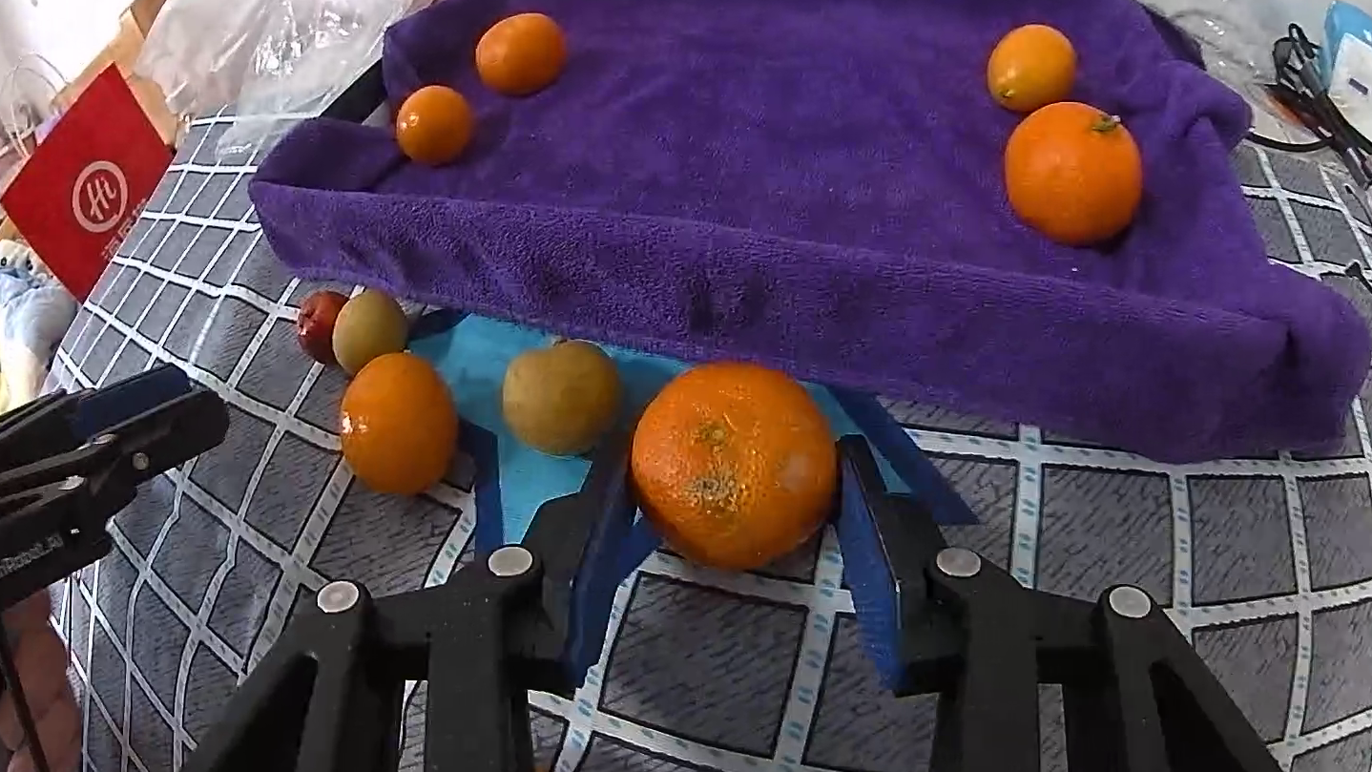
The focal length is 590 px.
farther from viewpoint the large orange located at [734, 463] vs the purple towel located at [779, 186]	purple towel
